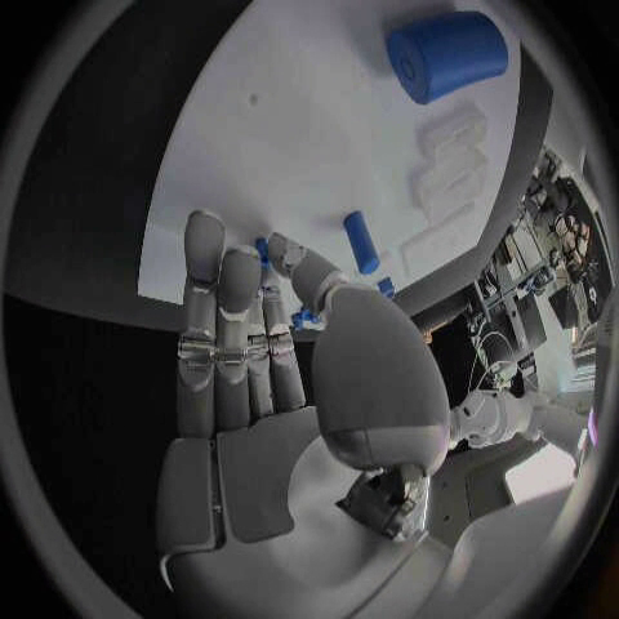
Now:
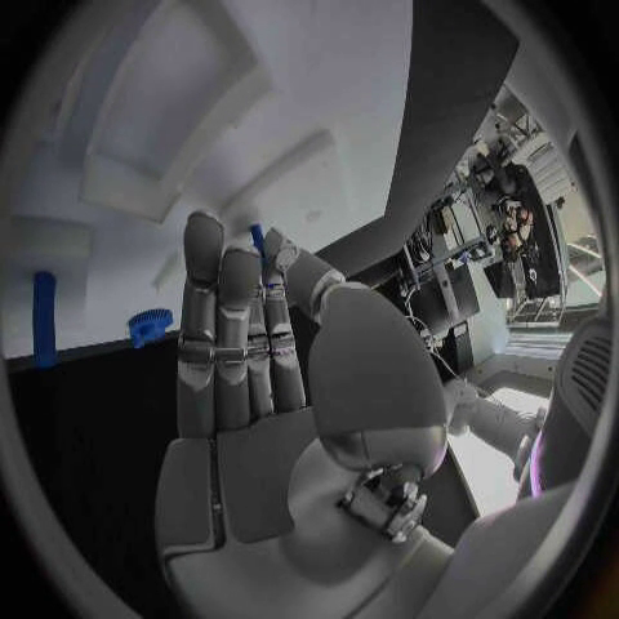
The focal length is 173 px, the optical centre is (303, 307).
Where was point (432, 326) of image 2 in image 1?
[502, 359]
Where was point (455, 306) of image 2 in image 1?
[524, 335]
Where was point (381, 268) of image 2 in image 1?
[451, 304]
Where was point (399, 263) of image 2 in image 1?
[468, 298]
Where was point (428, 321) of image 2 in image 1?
[499, 354]
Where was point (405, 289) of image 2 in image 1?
[474, 323]
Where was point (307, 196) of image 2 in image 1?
[455, 230]
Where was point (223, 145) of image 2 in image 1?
[448, 200]
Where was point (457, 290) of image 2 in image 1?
[525, 319]
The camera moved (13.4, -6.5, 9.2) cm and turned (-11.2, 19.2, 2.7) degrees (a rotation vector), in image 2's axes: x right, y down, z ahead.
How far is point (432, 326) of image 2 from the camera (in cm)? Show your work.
Same point in image 1: (502, 359)
Lens distortion: too large to triangulate
Depth by eye ≈ 106.7 cm
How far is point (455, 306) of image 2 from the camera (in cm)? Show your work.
Same point in image 1: (524, 335)
Lens distortion: too large to triangulate
Depth by eye ≈ 92.6 cm
